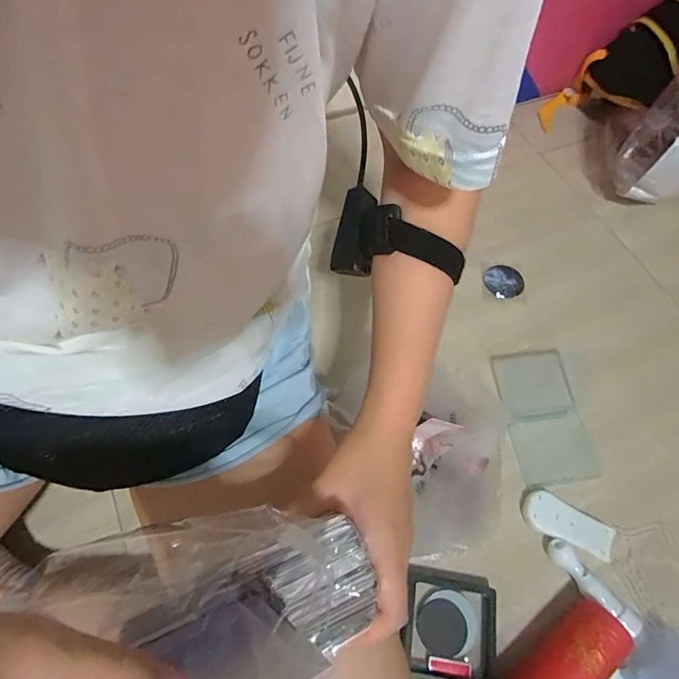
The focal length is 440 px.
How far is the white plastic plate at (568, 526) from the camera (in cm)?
49.0
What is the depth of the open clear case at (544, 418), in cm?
55.4
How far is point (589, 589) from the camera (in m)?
0.45
